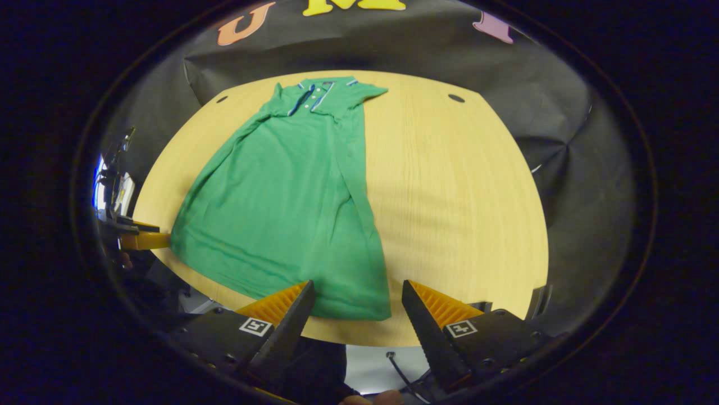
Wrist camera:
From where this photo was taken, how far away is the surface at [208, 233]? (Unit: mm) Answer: About 186 millimeters.
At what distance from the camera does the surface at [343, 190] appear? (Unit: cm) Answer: About 22.5 centimeters.
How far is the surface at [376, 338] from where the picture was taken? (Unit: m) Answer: About 0.154 meters.
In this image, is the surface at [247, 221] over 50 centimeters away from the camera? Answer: No.
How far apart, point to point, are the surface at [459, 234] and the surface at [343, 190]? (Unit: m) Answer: About 0.164 meters.
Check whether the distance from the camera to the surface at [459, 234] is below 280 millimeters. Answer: Yes.
